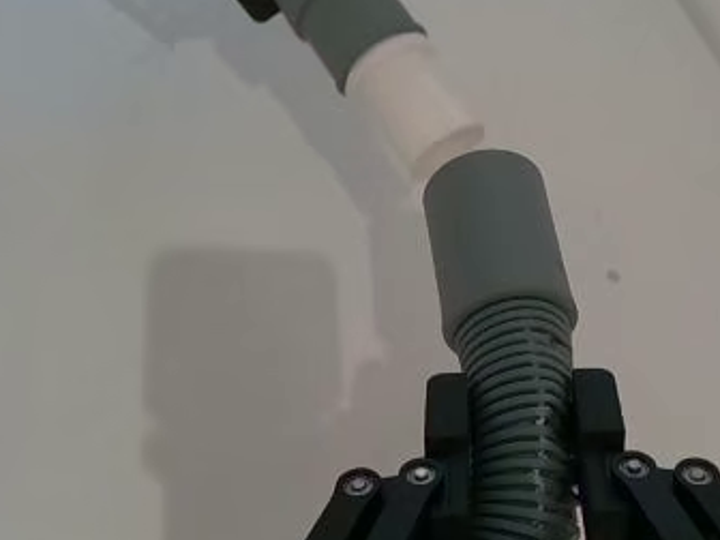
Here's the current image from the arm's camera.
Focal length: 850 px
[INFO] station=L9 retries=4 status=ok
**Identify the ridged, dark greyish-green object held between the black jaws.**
It is a flexible corrugated hose.

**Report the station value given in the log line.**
The station value is L9.

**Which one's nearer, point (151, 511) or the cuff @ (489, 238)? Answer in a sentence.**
Comparing how far point (151, 511) and the cuff @ (489, 238) are from the camera, the nearer is the cuff @ (489, 238).

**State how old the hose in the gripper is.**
I can't tell the hose's age from the photo.

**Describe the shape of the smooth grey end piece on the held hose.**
It is roughly cylindrical, like a short tube.

